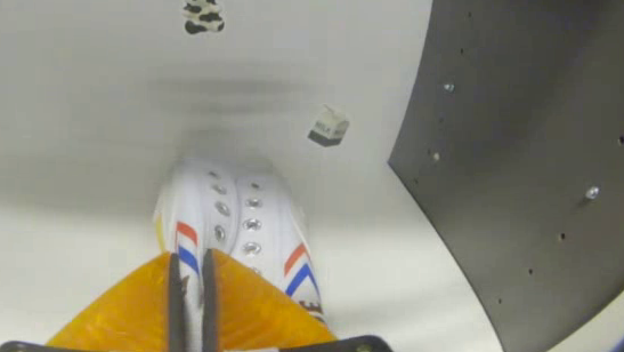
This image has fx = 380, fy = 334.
**Question:** For this image, determine the depth of the white shoe @ <240, 220>.
**Answer:** 7.4 in

**Question:** Is the distance from the camera to the spot at pixel <415, 137> greater than the distance to the spot at pixel <451, 229>?
**Answer:** yes

**Question:** From where this photo was taken, how far away is the spot at pixel <233, 116>?
**Answer:** 11.9 in

**Question:** In three-dimensional space, how far apart are the white shoe @ <240, 220> and the spot at pixel <209, 78>?
**Answer:** 6.0 in

**Question:** depth of the spot at pixel <209, 78>
**Answer:** 10.9 in

